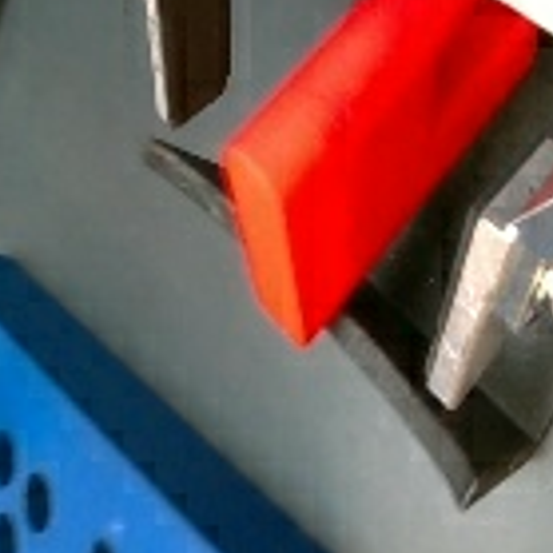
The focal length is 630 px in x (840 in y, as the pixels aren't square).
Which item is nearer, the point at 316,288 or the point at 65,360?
the point at 316,288

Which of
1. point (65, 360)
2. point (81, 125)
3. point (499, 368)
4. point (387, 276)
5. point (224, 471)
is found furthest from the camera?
point (81, 125)

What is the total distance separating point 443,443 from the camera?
0.145m

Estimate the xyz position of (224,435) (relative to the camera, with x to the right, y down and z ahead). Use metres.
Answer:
(-0.022, 0.051, 0.261)

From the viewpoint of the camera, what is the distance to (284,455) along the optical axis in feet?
0.802

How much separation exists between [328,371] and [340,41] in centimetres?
11.6

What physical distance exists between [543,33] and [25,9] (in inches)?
10.85

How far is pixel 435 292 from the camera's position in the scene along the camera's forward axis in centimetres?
20.9

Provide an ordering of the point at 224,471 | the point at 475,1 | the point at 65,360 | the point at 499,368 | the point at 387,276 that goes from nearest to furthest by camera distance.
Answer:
the point at 475,1 → the point at 499,368 → the point at 387,276 → the point at 224,471 → the point at 65,360

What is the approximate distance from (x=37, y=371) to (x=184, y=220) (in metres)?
0.079

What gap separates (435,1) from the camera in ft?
0.478

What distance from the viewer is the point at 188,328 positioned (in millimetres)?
275

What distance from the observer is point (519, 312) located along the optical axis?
0.107 meters

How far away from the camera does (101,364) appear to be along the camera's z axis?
0.925 ft

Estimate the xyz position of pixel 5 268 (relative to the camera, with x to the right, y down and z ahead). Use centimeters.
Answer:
(-14.4, -0.3, 33.0)

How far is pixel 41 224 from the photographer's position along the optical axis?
0.334 m

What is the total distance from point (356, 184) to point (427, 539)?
0.369 feet

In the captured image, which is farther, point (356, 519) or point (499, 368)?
point (356, 519)

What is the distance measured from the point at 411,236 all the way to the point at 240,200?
91 millimetres

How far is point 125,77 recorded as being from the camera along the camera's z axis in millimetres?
305

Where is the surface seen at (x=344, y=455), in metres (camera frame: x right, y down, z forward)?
(0.025, 0.050, 0.231)

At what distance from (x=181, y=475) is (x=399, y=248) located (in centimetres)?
10.2
